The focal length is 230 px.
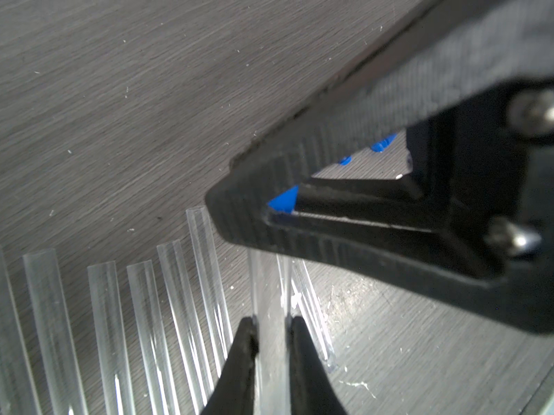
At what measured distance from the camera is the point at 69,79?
16.6cm

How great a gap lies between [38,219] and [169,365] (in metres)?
0.130

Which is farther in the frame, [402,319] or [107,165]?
[402,319]

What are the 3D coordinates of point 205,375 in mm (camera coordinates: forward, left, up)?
(162, 51, -110)

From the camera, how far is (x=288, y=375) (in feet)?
0.263

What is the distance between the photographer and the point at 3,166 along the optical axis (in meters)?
0.149

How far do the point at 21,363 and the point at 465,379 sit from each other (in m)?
0.329

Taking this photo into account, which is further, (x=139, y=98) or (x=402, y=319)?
(x=402, y=319)

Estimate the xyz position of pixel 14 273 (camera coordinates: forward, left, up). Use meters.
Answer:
(0.143, 0.172, -0.041)

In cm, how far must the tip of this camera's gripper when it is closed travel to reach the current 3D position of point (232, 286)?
8.2

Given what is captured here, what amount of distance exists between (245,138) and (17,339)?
197 mm

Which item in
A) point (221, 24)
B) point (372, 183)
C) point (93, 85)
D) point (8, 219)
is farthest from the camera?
point (221, 24)

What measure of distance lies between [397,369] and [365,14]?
0.307 meters

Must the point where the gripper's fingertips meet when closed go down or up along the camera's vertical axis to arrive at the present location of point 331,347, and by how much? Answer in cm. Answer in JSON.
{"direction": "down", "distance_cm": 5.3}

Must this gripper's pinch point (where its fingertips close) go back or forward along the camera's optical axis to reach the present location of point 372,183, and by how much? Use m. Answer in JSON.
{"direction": "back", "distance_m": 0.024}

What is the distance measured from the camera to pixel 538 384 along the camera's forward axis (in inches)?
8.79

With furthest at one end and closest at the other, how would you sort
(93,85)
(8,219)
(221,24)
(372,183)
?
(221,24)
(93,85)
(8,219)
(372,183)

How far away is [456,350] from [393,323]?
6.3 centimetres

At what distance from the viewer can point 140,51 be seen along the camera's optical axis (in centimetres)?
18.0

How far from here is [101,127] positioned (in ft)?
0.546

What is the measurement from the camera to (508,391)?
0.216 metres

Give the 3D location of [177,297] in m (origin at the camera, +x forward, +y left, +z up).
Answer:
(0.164, 0.072, -0.061)

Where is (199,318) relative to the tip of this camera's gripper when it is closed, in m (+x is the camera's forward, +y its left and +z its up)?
(0.069, 0.051, -0.026)

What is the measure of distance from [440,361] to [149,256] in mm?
248

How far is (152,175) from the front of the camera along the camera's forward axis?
6.70 inches

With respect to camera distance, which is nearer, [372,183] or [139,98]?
[372,183]

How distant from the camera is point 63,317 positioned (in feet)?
0.482
